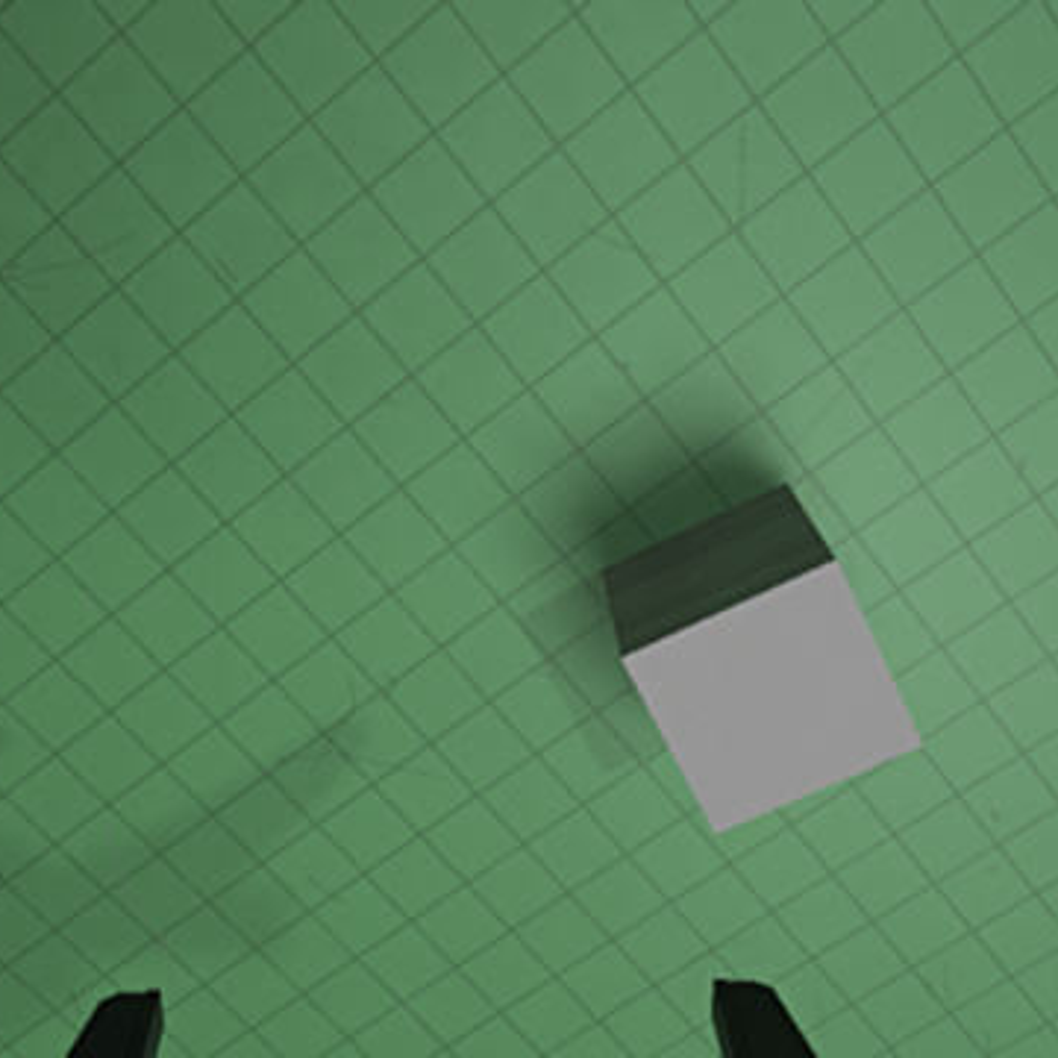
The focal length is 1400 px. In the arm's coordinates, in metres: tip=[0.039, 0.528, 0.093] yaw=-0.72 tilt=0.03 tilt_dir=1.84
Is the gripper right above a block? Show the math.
Block: pixel (756, 659)
Where the gripper would land: (452, 575)
Offset right in the image ≈ 0.043 m
Offset up in the image ≈ 0.000 m
Image right, in the arm's axes = (cos(yaw), sin(yaw)) = (cos(-0.72), sin(-0.72)) = (0.752, -0.659)
Image up, in the arm's axes = (-sin(yaw), cos(yaw)) = (0.659, 0.752)
Move = offset right × image right + offset up × image up = 0.043 × (0.752, -0.659) + 0.000 × (0.659, 0.752) = (0.032, -0.028) m
Target = tip + move = (0.039, 0.528) + (0.032, -0.028) = (0.071, 0.500) m
Length of the move = √(0.032² + (-0.028)²) = 0.043 m
Lined up (within 0.02 m)? 0.043 ≥ 0.02, so no
